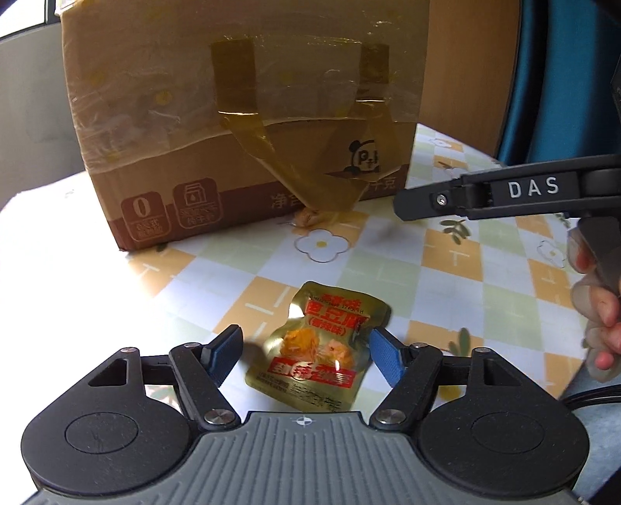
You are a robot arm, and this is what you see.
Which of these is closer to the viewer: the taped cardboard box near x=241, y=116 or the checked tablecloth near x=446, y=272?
The taped cardboard box
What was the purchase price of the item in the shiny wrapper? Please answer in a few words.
The photo cannot show that.
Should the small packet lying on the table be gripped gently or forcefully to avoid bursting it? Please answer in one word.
Gently
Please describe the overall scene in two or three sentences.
A small, shiny gold packet with red labels lies on a table covered with a checked, flower-patterned cloth, in front of a cardboard box with tape on it. The dark jaws of a gripper with blue tips are in the foreground, on either side of the packet. At the right, a hand is visible near a black bar marked DAS.
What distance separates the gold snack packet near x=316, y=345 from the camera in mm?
157mm
